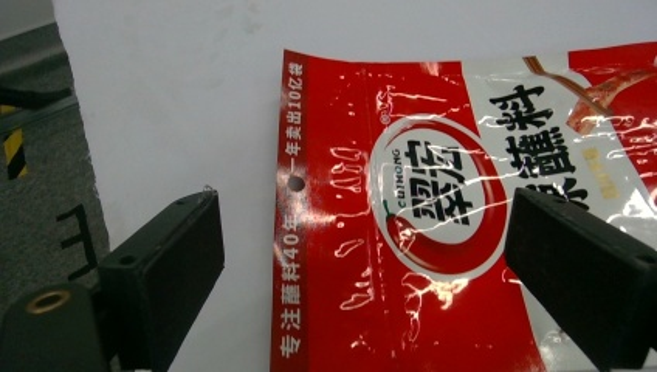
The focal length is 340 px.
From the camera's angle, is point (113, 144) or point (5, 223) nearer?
point (113, 144)

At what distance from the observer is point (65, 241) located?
1031 millimetres

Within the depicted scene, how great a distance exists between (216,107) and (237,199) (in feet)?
0.273

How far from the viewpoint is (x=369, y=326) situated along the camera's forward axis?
153 mm

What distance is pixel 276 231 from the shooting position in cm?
17.5

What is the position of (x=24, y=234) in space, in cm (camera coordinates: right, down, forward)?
(-94.2, 15.0, 103.2)

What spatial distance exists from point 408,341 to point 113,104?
0.229 metres

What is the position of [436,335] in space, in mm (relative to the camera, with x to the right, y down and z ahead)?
(49, 68, 153)

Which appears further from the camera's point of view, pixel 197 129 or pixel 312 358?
pixel 197 129

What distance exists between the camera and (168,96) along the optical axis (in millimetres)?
236

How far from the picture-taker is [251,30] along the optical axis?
31.6cm

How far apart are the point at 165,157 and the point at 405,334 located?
0.164 meters

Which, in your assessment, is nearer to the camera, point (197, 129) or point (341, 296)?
point (341, 296)

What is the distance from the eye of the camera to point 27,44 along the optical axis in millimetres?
1162

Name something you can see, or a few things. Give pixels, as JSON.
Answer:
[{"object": "red pouch", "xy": [467, 233]}]

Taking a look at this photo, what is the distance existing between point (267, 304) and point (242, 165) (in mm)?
87

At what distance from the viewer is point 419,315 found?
0.158m

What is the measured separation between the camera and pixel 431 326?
0.155m
